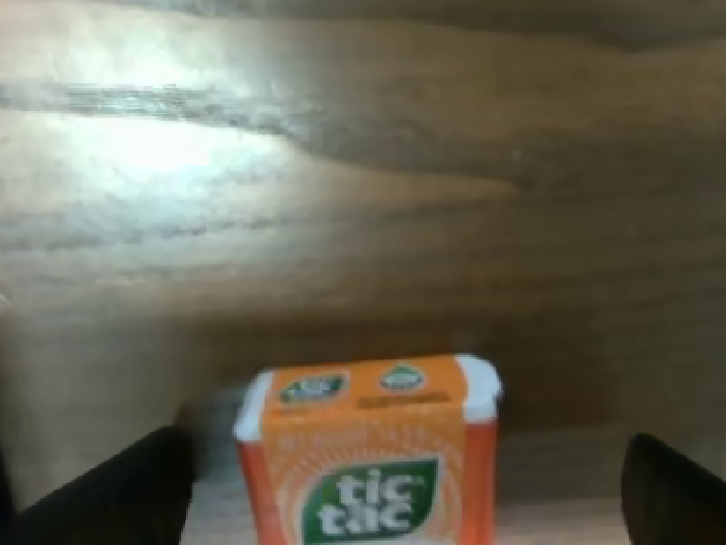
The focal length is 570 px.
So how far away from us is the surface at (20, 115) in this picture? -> 8 centimeters
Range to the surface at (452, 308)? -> 9 centimeters
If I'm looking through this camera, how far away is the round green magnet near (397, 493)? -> I don't see the round green magnet anywhere in the frame.
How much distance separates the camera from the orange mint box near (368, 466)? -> 8 centimeters
